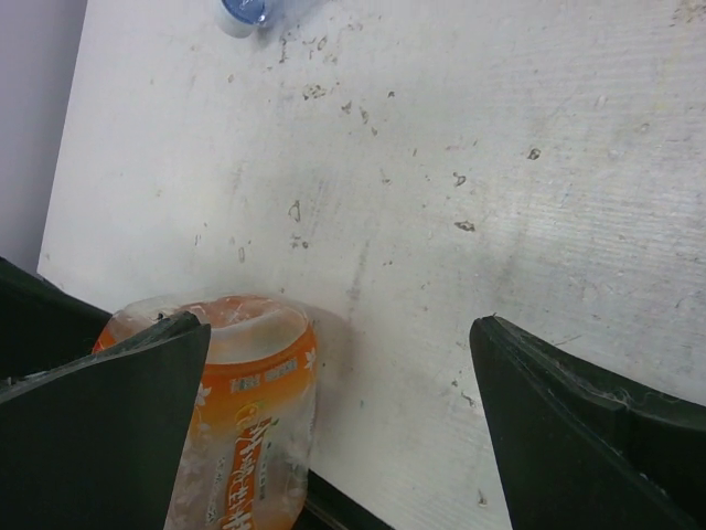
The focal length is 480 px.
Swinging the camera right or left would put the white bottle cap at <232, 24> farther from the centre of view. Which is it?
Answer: Right
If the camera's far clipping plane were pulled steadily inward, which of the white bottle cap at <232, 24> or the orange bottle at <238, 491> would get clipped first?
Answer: The white bottle cap
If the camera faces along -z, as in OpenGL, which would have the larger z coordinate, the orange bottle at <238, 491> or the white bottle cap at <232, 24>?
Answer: The orange bottle
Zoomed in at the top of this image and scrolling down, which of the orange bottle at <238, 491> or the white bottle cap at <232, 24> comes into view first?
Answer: The white bottle cap
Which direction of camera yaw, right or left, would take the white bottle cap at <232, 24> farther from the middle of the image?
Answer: Right
